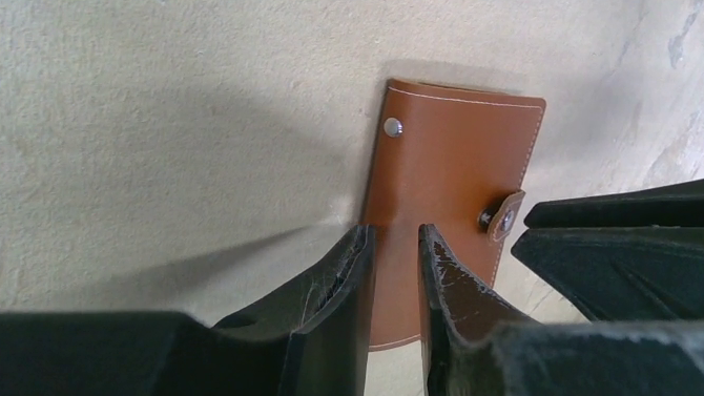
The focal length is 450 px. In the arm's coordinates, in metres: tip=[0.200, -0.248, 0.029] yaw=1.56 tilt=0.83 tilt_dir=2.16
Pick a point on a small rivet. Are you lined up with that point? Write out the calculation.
Small rivet: pixel (392, 127)
Going straight down, the gripper lands at: (357, 210)
Error right in the picture: about 0.012 m
Error up in the picture: about 0.030 m
Picture right, in the arm's axes = (cos(yaw), sin(yaw)) = (cos(1.56), sin(1.56)) = (0.011, 1.000)
Picture up, in the arm's axes = (-sin(yaw), cos(yaw)) = (-1.000, 0.011)
Move = error right * picture right + error up * picture up = 0.012 * (0.011, 1.000) + 0.030 * (-1.000, 0.011) = (-0.030, 0.012) m
Target = tip + move = (0.200, -0.248) + (-0.030, 0.012) = (0.170, -0.236) m
Distance to move = sqrt((-0.030)^2 + 0.012^2) = 0.032 m
Lined up (within 0.02 m)? 0.032 >= 0.02, so no
